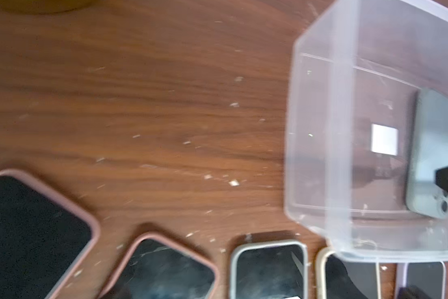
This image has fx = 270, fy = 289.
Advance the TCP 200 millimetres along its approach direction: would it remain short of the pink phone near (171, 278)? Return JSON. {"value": false}
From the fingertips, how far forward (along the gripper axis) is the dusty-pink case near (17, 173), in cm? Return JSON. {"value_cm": 9.1}
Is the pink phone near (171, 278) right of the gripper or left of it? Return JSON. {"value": "left"}
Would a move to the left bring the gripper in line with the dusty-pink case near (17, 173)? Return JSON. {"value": true}
